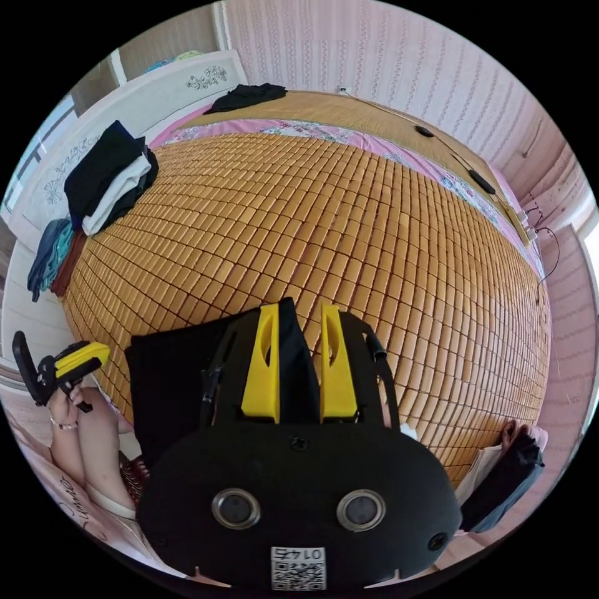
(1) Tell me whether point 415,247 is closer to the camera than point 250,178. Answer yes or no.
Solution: yes
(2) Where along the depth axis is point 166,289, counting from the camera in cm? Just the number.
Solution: 24.1
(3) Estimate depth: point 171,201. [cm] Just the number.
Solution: 30.1
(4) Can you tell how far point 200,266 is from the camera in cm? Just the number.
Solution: 25.5
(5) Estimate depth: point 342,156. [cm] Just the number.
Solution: 34.2
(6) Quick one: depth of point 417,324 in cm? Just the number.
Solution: 22.6
